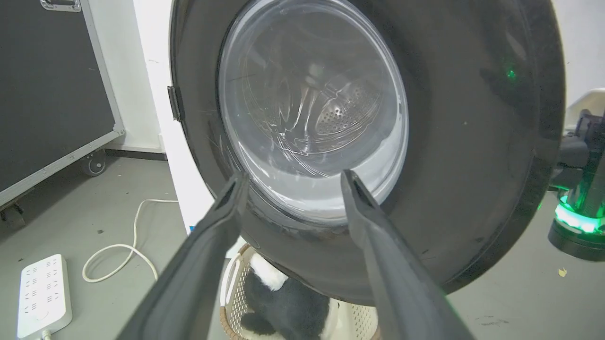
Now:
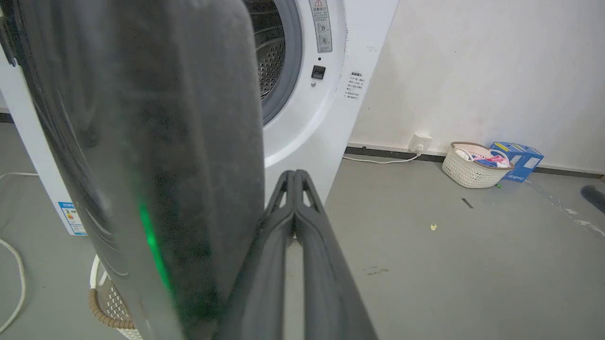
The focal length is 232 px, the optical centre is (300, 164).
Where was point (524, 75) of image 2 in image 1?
out of view
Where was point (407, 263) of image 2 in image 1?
[532, 316]
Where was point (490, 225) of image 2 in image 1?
out of view
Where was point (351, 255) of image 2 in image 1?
[460, 300]
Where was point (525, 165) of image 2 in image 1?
out of view
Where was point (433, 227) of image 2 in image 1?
[562, 273]
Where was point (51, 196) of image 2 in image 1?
[187, 222]
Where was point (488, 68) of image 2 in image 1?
out of view
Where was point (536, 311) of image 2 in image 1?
out of view
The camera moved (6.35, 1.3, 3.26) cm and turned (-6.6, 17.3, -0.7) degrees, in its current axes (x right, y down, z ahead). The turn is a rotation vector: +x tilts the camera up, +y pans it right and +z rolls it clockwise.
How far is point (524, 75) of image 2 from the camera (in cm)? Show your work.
Same point in image 1: out of view, so can't triangulate
Estimated depth: about 105.2 cm
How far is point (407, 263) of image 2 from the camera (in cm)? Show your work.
Same point in image 1: (532, 316)
Lens distortion: too large to triangulate
Estimated depth: about 70.8 cm
